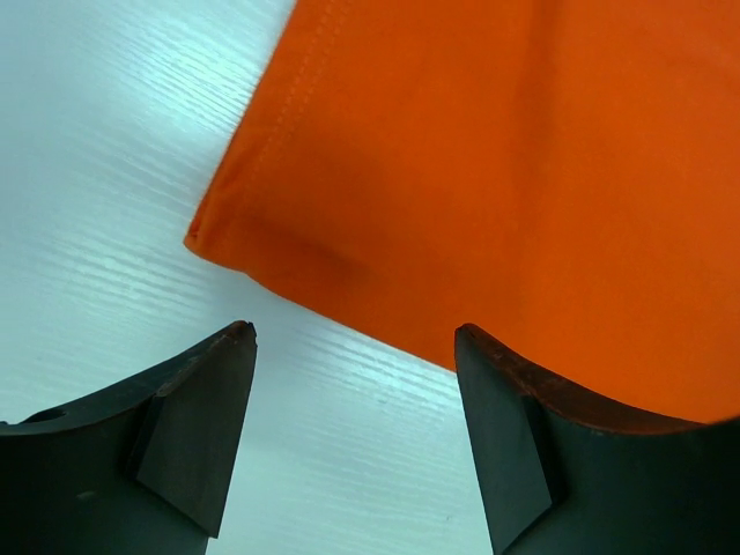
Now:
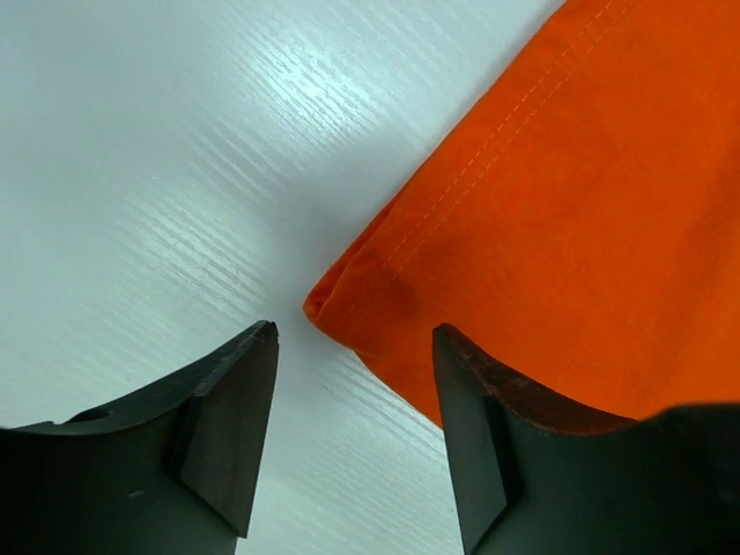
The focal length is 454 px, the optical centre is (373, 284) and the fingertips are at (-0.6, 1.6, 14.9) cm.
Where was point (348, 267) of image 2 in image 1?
[214, 196]
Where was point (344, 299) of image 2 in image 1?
[218, 225]
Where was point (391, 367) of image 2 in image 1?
[297, 286]
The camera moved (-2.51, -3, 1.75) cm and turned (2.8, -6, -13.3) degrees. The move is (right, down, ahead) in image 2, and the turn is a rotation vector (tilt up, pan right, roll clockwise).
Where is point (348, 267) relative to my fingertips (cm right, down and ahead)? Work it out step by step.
In image 1: (214, 196)
Lens distortion: small
With the camera's turn undone = (214, 196) rotated by (-2.8, 6, 13.3) degrees = (287, 193)
Parallax in y = 193 - 267 = -74 px
Pixels from centre = 193 - 284 = -91 px
Depth = (focal length × move down - pixels from centre × move ahead) / parallax = (454 × (-3) - (-91) × 1.75) / (-74) = (-1362 - (-159.25)) / (-74) = -1202.75 / (-74) = 16.3 cm
Right of the camera = (x - centre x) × depth / focal length = (348 - 373) × 16.3 / 454 = -0.9 cm
Down from the camera = (y - centre y) × depth / focal length = (267 - 284) × 16.3 / 454 = -0.6 cm
From the fingertips = (right, down, depth) - fingertips = (-0.9, -0.6, 16.3) - (-0.6, 1.6, 14.9) = (-0.3, -2.2, 1.4) cm
Would closing now pinch that exact spot? no
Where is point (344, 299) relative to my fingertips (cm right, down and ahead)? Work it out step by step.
In image 1: (218, 225)
Lens distortion: small
With the camera's turn undone = (218, 225) rotated by (-2.8, 6, 13.3) degrees = (284, 221)
Parallax in y = 221 - 299 = -78 px
Pixels from centre = 221 - 284 = -63 px
Depth = (focal length × move down - pixels from centre × move ahead) / parallax = (454 × (-3) - (-63) × 1.75) / (-78) = (-1362 - (-110.25)) / (-78) = -1251.75 / (-78) = 16.0 cm
Right of the camera = (x - centre x) × depth / focal length = (344 - 373) × 16.0 / 454 = -1.0 cm
Down from the camera = (y - centre y) × depth / focal length = (299 - 284) × 16.0 / 454 = 0.5 cm
From the fingertips = (right, down, depth) - fingertips = (-1.0, 0.5, 16.0) - (-0.6, 1.6, 14.9) = (-0.4, -1.1, 1.1) cm
Would closing now pinch that exact spot? maybe
